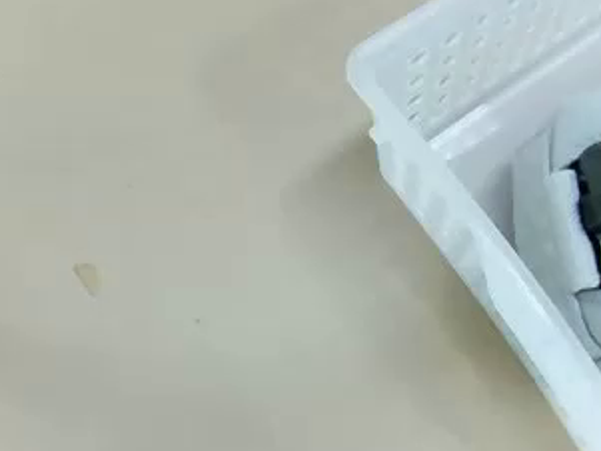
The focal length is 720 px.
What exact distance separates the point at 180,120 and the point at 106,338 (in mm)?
85

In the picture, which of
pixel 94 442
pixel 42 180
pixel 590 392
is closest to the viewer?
pixel 590 392

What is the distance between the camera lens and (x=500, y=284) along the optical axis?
174 millimetres

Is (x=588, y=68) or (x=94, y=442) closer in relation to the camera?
(x=94, y=442)

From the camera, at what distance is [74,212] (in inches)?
10.14

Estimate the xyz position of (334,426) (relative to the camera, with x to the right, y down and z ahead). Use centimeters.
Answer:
(1.2, 6.6, 23.5)

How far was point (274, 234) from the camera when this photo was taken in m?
0.253

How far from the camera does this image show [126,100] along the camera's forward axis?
269 mm

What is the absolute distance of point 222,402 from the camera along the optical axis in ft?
0.781

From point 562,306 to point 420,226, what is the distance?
2.36 inches

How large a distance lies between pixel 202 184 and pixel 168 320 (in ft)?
0.165

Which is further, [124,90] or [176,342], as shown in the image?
[124,90]

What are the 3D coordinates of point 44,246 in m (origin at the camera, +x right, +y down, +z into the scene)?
(-0.093, 0.006, 0.254)

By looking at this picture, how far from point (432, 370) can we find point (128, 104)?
14.7cm

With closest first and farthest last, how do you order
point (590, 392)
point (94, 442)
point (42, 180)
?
point (590, 392), point (94, 442), point (42, 180)

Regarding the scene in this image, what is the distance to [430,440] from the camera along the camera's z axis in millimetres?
233

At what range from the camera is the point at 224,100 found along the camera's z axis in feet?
0.877

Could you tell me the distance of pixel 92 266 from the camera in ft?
0.826

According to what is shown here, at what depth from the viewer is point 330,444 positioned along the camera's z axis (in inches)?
9.18

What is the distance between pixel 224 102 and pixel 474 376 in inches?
5.21

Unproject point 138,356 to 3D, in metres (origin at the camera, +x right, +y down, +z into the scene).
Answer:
(-0.056, 0.045, 0.243)

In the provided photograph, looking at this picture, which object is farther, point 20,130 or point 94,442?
point 20,130

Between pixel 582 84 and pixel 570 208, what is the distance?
0.081 m
